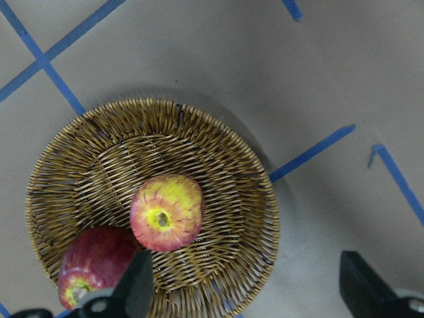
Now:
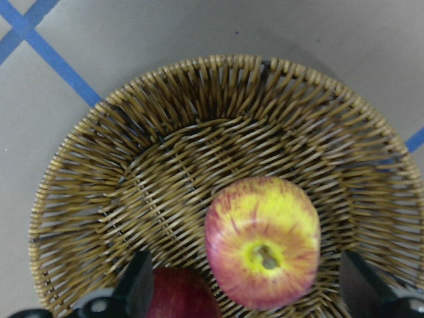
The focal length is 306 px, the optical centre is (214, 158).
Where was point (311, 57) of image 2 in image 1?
[223, 102]
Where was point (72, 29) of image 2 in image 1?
[73, 66]
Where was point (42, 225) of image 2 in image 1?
[35, 185]
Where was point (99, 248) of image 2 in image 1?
[71, 207]
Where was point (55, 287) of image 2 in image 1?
[38, 226]
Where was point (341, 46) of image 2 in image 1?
[244, 98]
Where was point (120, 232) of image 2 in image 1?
[87, 199]
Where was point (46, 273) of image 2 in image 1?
[34, 216]
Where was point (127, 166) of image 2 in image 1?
[96, 156]
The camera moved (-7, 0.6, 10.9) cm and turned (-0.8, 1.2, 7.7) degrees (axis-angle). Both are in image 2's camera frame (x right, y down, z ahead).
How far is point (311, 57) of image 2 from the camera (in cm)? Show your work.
Match in image 1: (223, 102)
Lens distortion: small
Corrected for the turn = (223, 102) rotated by (0.8, -1.2, -7.7) degrees = (209, 97)
Disparity in x = 209 - 311 = -102 px
Pixels from centre = 209 - 214 = -5 px
Depth = (focal length * move right - pixels from centre * move ahead) / disparity = (306 * (-7) - (-5) * 10.9) / (-102) = (-2142 - (-54.5)) / (-102) = -2087.5 / (-102) = 20.5 cm
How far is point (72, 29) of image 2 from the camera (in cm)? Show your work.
Match in image 1: (73, 66)
Lens distortion: small
Corrected for the turn = (73, 66) rotated by (0.8, -1.2, -7.7) degrees = (53, 81)
Disparity in y = 81 - 29 = 52 px
Pixels from centre = 81 - 158 = -77 px
Depth = (focal length * move down - pixels from centre * move ahead) / disparity = (306 * 0.6 - (-77) * 10.9) / 52 = (183.6 - (-839.3)) / 52 = 1022.9 / 52 = 19.7 cm
